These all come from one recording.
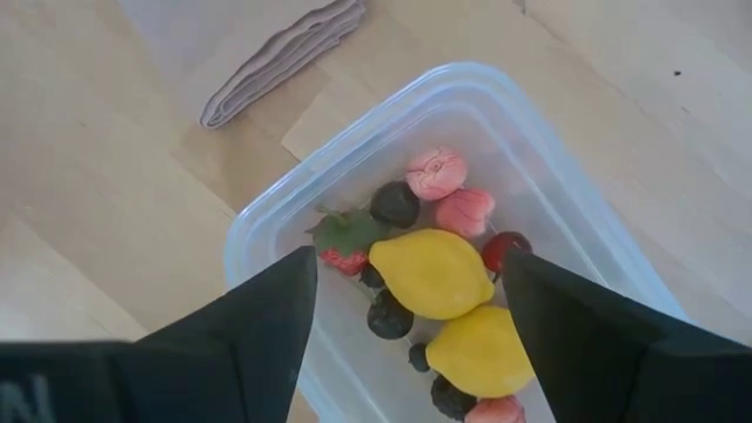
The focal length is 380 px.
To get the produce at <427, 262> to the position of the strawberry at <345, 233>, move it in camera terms 3.7 cm left, 1.2 cm up and 2.3 cm forward.
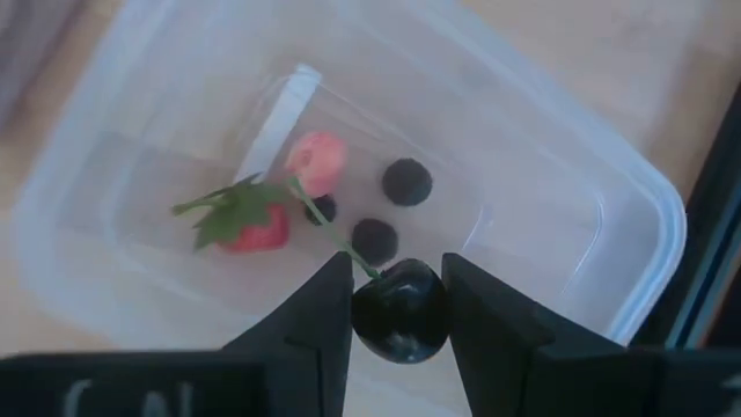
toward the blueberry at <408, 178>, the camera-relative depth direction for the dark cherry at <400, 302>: farther
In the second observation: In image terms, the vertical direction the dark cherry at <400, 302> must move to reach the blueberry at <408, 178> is up.
